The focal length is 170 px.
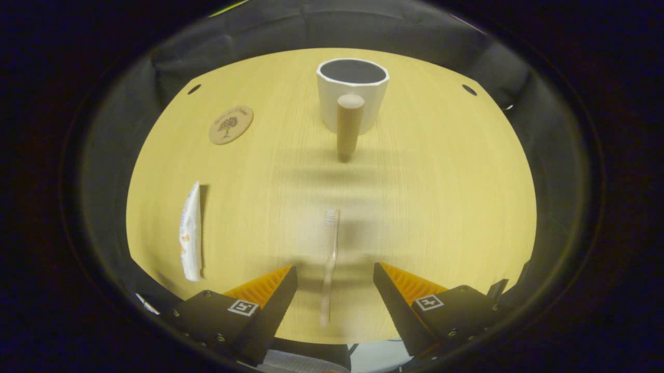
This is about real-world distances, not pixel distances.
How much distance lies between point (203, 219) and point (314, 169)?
18.5 cm

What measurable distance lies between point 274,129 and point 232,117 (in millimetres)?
103

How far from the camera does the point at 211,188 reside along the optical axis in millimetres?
201

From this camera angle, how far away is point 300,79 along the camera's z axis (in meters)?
0.26

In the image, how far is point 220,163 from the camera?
0.692ft

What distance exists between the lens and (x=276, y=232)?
0.614 feet

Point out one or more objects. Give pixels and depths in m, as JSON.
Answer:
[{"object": "tabletop", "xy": [441, 207], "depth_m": 0.191}]

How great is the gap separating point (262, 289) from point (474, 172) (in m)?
0.33

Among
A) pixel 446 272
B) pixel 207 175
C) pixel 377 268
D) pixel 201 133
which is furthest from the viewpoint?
pixel 201 133

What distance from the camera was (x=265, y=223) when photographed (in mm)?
190

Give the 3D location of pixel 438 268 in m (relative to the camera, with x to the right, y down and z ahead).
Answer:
(0.142, 0.118, 0.168)

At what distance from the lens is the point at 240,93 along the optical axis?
9.99 inches

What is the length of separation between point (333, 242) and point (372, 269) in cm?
6.0

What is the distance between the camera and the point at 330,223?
190 millimetres

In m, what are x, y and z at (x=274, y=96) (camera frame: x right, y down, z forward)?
(-0.107, -0.197, 0.246)

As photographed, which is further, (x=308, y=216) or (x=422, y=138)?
(x=422, y=138)

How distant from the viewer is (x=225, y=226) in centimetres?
18.7

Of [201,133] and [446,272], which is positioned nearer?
[446,272]
